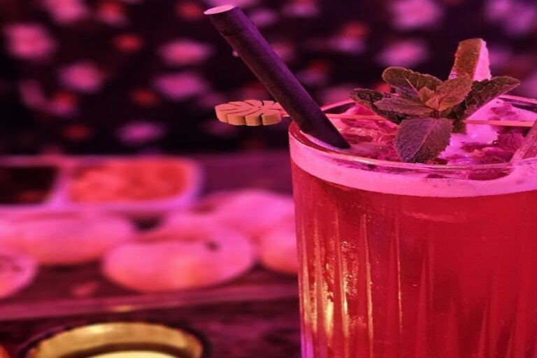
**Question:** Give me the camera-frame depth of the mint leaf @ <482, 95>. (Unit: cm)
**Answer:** 31.4 cm.

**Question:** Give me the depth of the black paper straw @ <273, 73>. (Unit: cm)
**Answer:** 30.7 cm.

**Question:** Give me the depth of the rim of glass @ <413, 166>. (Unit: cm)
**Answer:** 29.3 cm.

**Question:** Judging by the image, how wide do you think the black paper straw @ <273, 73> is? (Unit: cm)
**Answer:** 0.8 cm.

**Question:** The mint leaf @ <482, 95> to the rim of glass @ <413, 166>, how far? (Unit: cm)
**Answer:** 3.6 cm.

